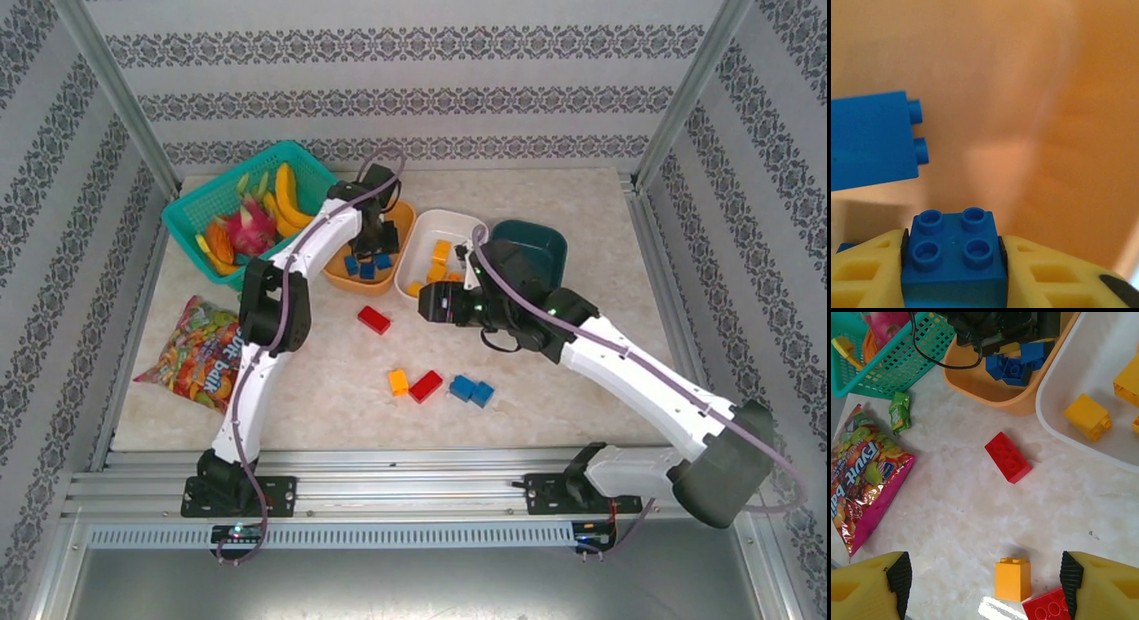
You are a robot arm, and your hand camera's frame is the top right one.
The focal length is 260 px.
Looking down the gripper's axis, how far ahead of the tips is the orange bowl at pixel column 1043, row 92 in cm?
Along where the gripper points, the separation between its tips and the orange bowl at pixel column 1043, row 92 is 6.1 centimetres.

Lateral shift needed to align the end effector with the blue brick at pixel column 952, row 252 in cm?
With respect to the gripper tips, the lateral displacement of the blue brick at pixel column 952, row 252 is 0.1 centimetres to the left.

am i left of the orange bowl at pixel column 1043, row 92
Yes or no?
Yes.

How far up or down in the gripper frame must the TCP shift to be aligned with the orange bowl at pixel column 1043, row 92 in cm?
According to the wrist camera, the orange bowl at pixel column 1043, row 92 sits relative to the claw's center line at 4.3 centimetres up.

Along the viewing direction, how far away is the blue brick at pixel column 952, row 252 in cm?
Relative to the camera, the blue brick at pixel column 952, row 252 sits at a depth of 8.3 centimetres.

